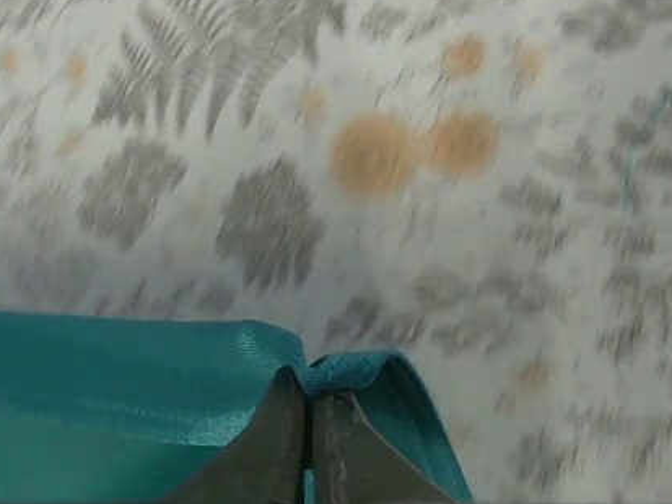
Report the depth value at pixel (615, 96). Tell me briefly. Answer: The distance from the camera to pixel (615, 96) is 11.1 inches.
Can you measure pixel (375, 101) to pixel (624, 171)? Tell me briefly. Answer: Between pixel (375, 101) and pixel (624, 171), the distance is 4.4 inches.
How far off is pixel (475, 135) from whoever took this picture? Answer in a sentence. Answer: From where the picture was taken, pixel (475, 135) is about 11.9 inches away.
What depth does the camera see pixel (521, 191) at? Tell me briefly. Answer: Pixel (521, 191) sits 11.5 inches from the camera.
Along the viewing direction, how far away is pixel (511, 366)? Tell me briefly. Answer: The picture puts pixel (511, 366) at a depth of 11.2 inches.
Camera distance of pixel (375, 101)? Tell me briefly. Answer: The range from the camera to pixel (375, 101) is 12.7 inches.
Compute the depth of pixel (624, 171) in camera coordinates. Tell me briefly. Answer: From the lens, pixel (624, 171) is about 10.9 inches away.
